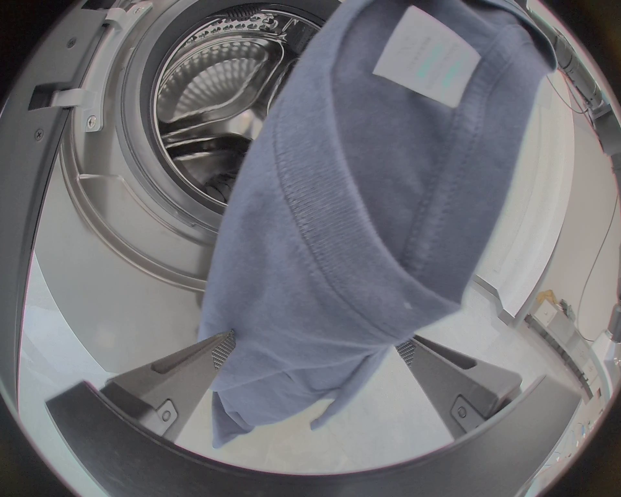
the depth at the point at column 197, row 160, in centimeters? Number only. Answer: 32.3
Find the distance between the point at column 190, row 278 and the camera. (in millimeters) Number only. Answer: 153
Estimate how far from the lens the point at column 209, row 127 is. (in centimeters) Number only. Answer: 28.7
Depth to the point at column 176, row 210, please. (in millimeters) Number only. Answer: 123
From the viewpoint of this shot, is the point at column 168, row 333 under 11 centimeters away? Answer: nope
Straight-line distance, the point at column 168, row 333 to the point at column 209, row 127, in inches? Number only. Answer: 15.8
